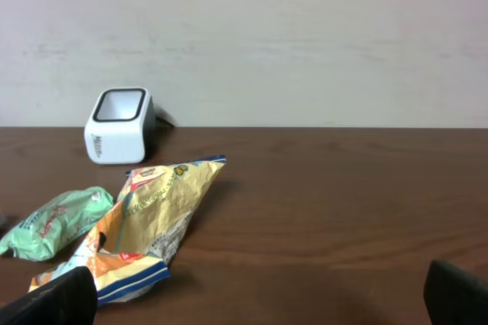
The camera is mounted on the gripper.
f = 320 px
Operator: Is the teal packet @ x=72, y=213's width bigger than 10 cm? Reply YES or NO.
Robot: NO
Operator: Tell me the distance from the viewpoint to the snack bag @ x=137, y=230.
Robot: 32.4 cm
Operator: Camera-to-teal packet @ x=72, y=213 range?
Robot: 34.7 cm
